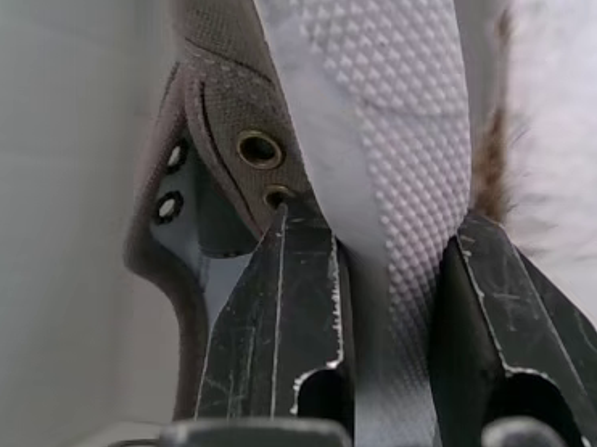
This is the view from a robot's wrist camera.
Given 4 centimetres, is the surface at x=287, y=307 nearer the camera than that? Nope.
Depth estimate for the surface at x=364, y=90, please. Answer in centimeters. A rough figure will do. Roughly 6 centimetres.
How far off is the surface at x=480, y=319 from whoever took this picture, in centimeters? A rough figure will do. Roughly 7 centimetres.
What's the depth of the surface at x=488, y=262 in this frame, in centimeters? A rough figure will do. Roughly 7 centimetres.
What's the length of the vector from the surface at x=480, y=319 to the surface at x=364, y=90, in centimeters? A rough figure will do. Roughly 3 centimetres.
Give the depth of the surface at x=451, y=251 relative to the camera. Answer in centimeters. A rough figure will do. Roughly 7 centimetres.
